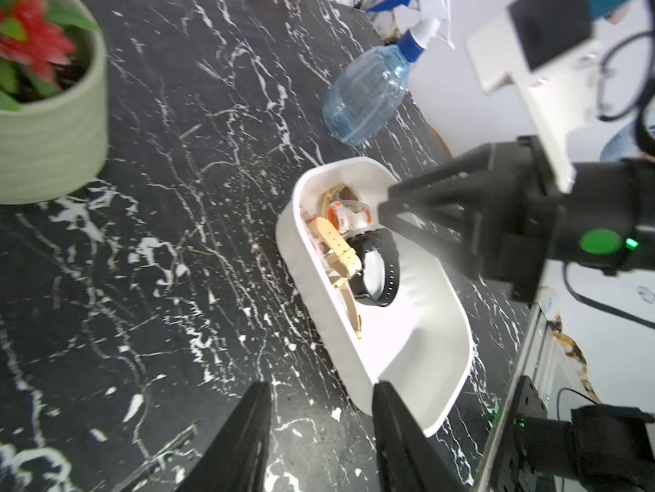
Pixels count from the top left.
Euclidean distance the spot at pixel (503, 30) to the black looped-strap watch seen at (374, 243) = 201 millimetres
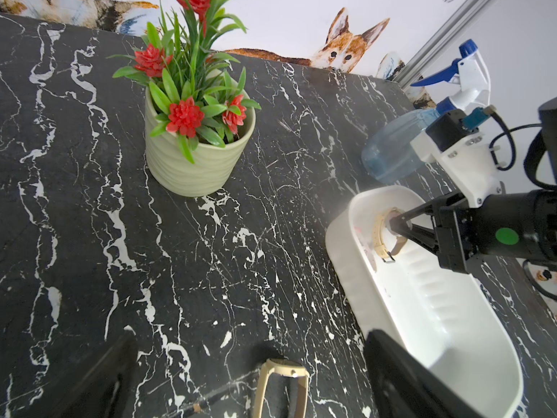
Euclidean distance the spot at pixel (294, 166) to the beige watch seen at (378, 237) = 154 millimetres
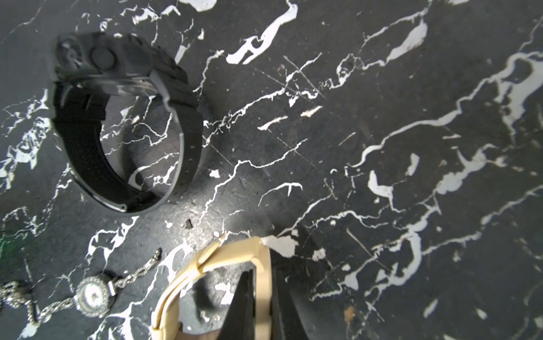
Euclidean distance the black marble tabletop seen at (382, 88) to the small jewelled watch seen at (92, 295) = 208 millimetres
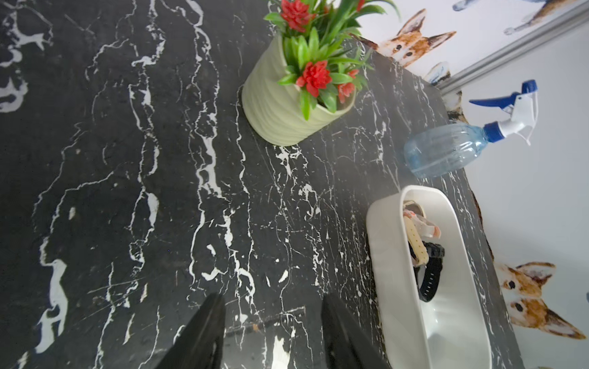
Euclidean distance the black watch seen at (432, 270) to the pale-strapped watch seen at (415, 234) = 110 millimetres
